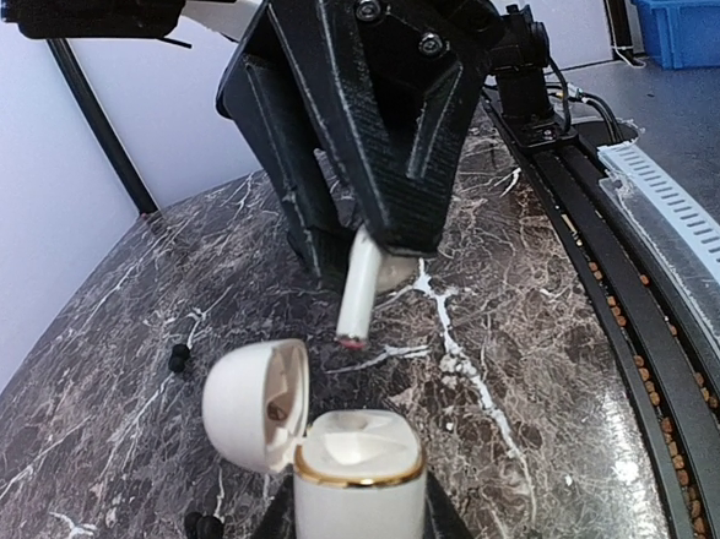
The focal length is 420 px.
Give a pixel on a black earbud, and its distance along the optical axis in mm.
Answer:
[179, 359], 333 mm

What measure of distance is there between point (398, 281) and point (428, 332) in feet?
0.632

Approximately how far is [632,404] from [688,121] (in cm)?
37.8

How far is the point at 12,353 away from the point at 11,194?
0.269m

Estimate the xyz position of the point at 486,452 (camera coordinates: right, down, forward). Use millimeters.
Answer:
(64, 92, 193)

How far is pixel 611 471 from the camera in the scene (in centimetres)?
15.7

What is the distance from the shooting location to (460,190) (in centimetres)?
41.1

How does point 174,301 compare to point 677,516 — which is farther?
point 174,301

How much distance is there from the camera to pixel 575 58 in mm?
614

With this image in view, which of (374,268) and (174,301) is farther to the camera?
(174,301)

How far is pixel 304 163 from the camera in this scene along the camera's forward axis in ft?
0.328

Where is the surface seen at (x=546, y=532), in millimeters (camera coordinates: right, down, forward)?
(83, 115, 148)

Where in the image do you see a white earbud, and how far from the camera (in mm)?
[360, 287], 80 mm

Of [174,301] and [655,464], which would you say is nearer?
[655,464]

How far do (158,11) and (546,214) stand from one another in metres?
0.318

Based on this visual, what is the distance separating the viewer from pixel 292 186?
98mm

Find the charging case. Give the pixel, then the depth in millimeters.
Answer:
(360, 480), 54 millimeters

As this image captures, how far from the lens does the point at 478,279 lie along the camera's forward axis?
0.298 metres

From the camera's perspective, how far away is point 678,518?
4.86 inches

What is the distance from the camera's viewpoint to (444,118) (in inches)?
3.94
